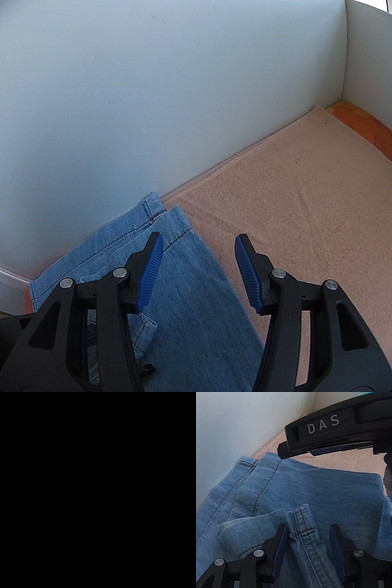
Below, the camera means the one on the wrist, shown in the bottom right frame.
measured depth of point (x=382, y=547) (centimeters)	11
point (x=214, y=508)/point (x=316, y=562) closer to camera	point (x=316, y=562)
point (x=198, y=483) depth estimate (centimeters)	13
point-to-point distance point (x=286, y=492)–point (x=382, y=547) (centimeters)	12
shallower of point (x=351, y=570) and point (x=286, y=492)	point (x=351, y=570)
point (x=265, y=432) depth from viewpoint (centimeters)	22
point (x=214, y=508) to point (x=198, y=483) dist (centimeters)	4
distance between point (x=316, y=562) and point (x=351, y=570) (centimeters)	4
